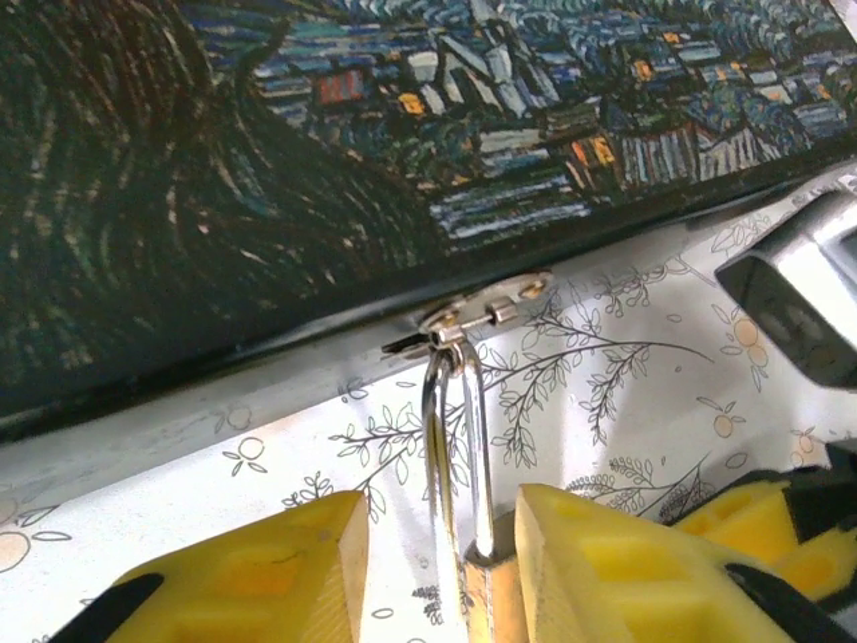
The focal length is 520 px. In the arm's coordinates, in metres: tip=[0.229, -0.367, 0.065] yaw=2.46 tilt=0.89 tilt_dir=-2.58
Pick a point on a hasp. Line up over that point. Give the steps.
Hasp: pixel (489, 302)
Spot straight below the gripper: (374, 517)
Gap right in the image ≈ -0.005 m (as if seen from straight overhead; perspective puts the point's pixel right of the landing spot)
Gap up in the image ≈ 0.028 m
Image right, in the arm's axes = (cos(yaw), sin(yaw)) = (cos(2.46), sin(2.46)) = (-0.777, 0.630)
Image up, in the arm's axes = (-sin(yaw), cos(yaw)) = (-0.630, -0.777)
Move = gap right · image right + gap up · image up = -0.005 · (-0.777, 0.630) + 0.028 · (-0.630, -0.777) = (-0.014, -0.025) m
New position = tip + move = (0.229, -0.367) + (-0.014, -0.025) = (0.215, -0.392) m
Length of the move = √((-0.014)² + (-0.025)²) = 0.029 m
Lined up to begin with (within 0.02 m)? 0.029 ≥ 0.02, so no
